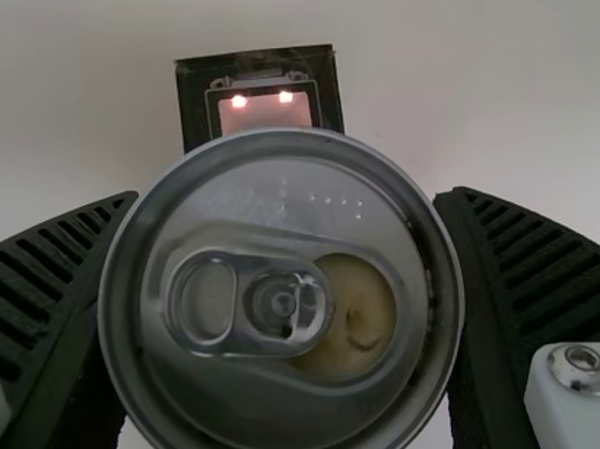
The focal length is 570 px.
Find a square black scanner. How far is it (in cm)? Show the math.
Location: (262, 76)
Endpoints: (179, 106), (338, 85)
Size in the image = √((338 - 179)² + (106 - 85)²) = 160 px
True size ≈ 7.0 cm
Distance = focal length · true size / size in the image = 570 · 7.0 / 160 = 24.9 cm
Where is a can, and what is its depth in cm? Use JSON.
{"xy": [257, 413], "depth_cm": 8.8}
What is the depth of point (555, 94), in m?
0.27
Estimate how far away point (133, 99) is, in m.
0.25
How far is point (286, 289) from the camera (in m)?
0.09
